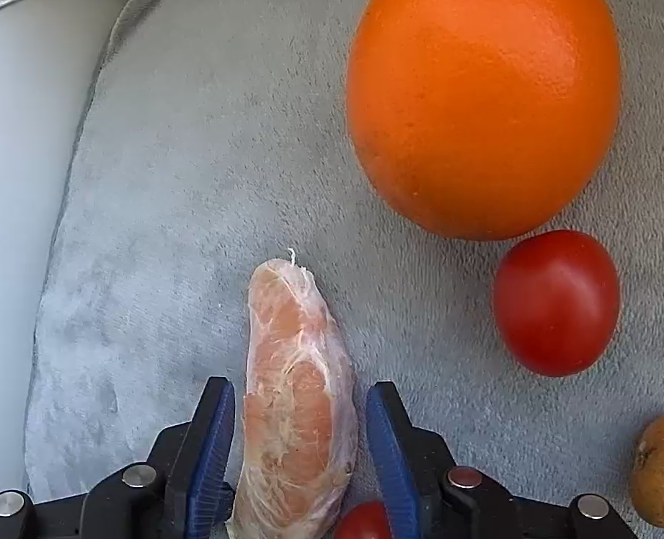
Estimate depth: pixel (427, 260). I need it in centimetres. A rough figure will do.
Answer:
12 centimeters
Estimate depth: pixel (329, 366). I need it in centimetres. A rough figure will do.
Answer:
12 centimeters
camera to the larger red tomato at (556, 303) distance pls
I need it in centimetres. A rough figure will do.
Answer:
8 centimeters
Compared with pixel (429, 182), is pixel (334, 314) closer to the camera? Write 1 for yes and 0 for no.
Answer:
0
